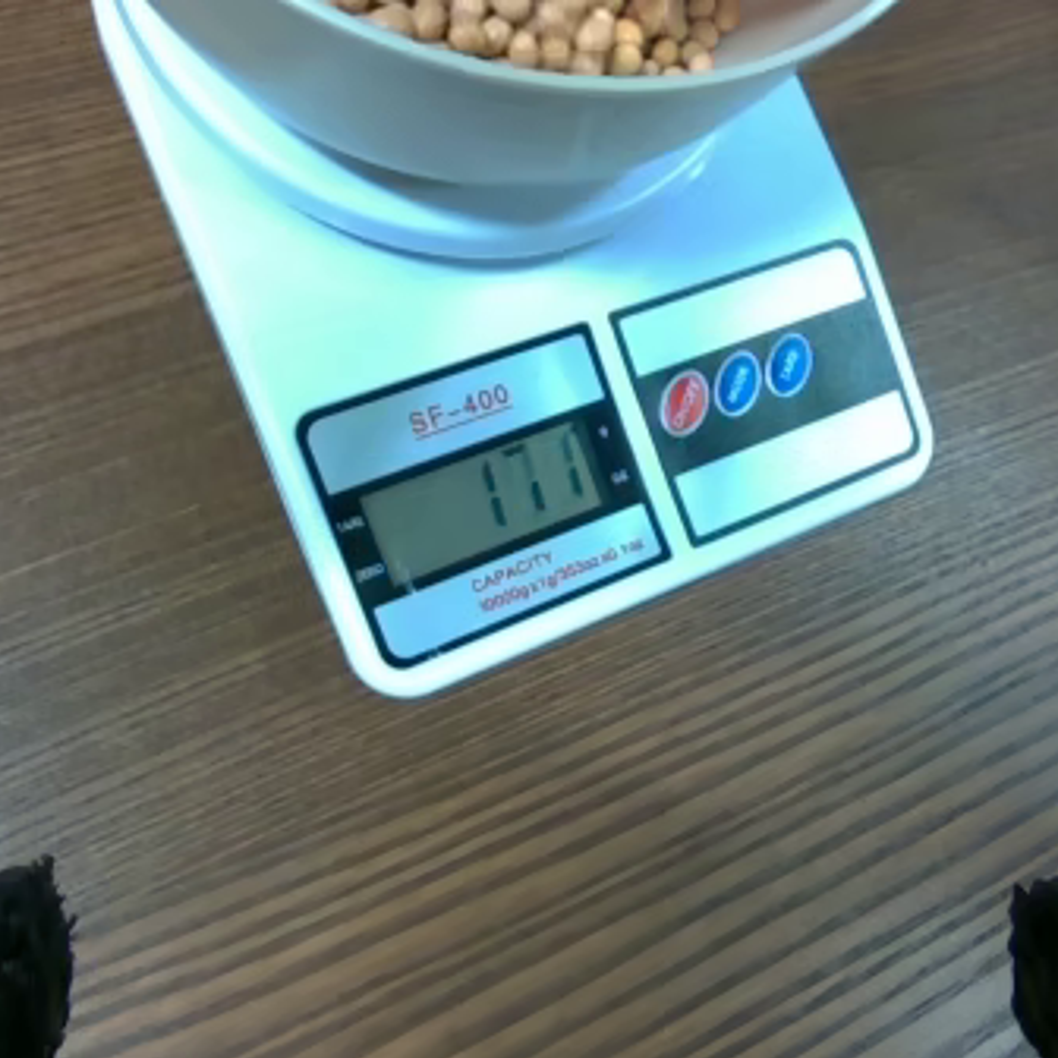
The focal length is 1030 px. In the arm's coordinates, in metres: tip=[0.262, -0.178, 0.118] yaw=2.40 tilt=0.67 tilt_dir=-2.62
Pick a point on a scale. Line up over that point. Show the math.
Scale: at (266, 300)
Where the gripper would land: (418, 832)
Gap right in the image ~ -0.036 m
Gap up in the image ~ 0.105 m
Image right, in the arm's axes = (cos(yaw), sin(yaw)) = (cos(2.40), sin(2.40)) = (-0.737, 0.675)
Image up, in the arm's axes = (-sin(yaw), cos(yaw)) = (-0.675, -0.737)
Move = gap right * image right + gap up * image up = -0.036 * (-0.737, 0.675) + 0.105 * (-0.675, -0.737) = (-0.044, -0.102) m
New position = tip + move = (0.262, -0.178) + (-0.044, -0.102) = (0.218, -0.280) m
Length of the move = sqrt((-0.044)**2 + (-0.102)**2) = 0.111 m
Already lined up (within 0.02 m)? 0.111 >= 0.02, so no
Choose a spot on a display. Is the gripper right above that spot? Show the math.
Display: at (492, 489)
Where the gripper would land: (418, 832)
Gap right in the image ~ 0.012 m
Gap up in the image ~ 0.072 m
Image right, in the arm's axes = (cos(yaw), sin(yaw)) = (cos(2.40), sin(2.40)) = (-0.737, 0.675)
Image up, in the arm's axes = (-sin(yaw), cos(yaw)) = (-0.675, -0.737)
Move = gap right * image right + gap up * image up = 0.012 * (-0.737, 0.675) + 0.072 * (-0.675, -0.737) = (-0.057, -0.045) m
New position = tip + move = (0.262, -0.178) + (-0.057, -0.045) = (0.205, -0.223) m
Length of the move = sqrt((-0.057)**2 + (-0.045)**2) = 0.073 m
Lined up (within 0.02 m)? 0.073 >= 0.02, so no
